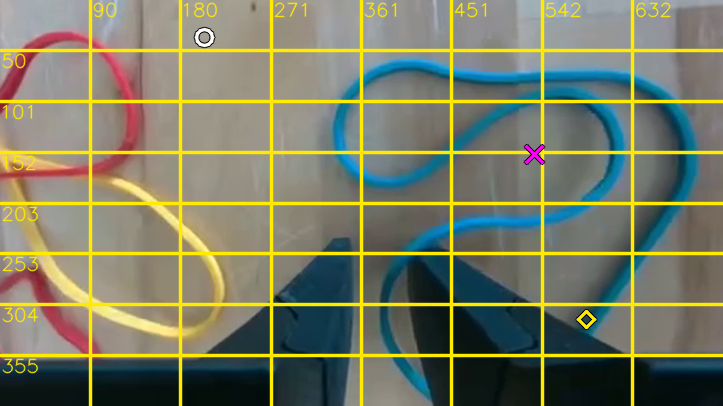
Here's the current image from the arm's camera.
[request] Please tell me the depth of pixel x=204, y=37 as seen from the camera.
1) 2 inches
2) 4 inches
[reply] 2
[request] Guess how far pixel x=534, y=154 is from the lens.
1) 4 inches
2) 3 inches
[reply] 1
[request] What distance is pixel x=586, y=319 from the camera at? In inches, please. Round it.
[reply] 4 inches
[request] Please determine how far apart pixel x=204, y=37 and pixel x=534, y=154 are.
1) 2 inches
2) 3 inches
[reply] 2
